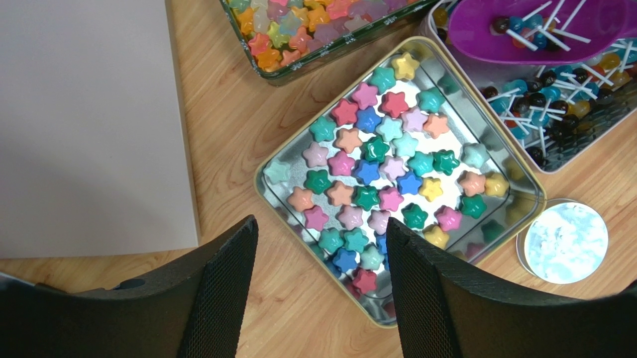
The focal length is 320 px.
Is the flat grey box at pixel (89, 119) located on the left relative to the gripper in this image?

yes

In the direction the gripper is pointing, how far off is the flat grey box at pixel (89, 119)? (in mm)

140

